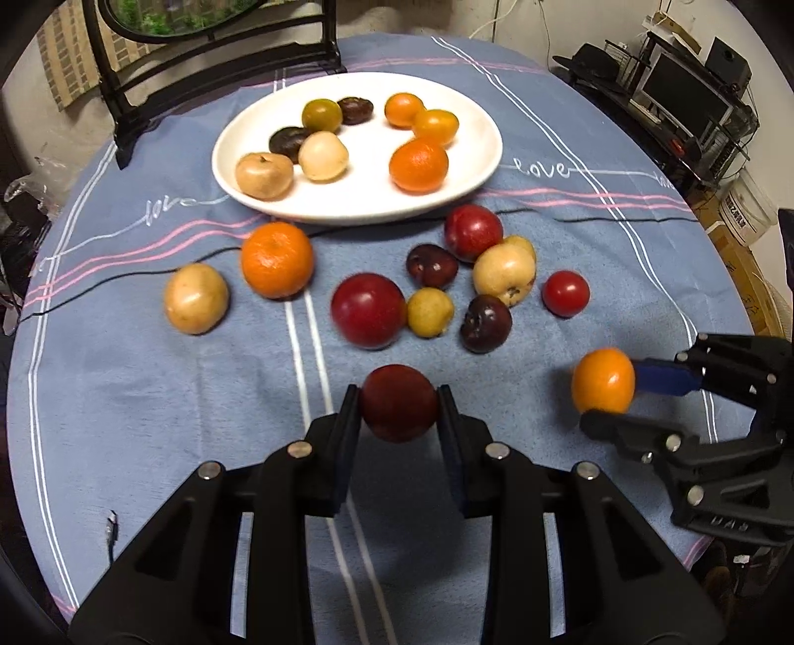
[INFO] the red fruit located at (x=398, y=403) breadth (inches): 1
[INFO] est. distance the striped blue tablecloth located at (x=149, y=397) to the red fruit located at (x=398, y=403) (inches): 7
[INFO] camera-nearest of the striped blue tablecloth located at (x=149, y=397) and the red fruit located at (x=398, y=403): red fruit
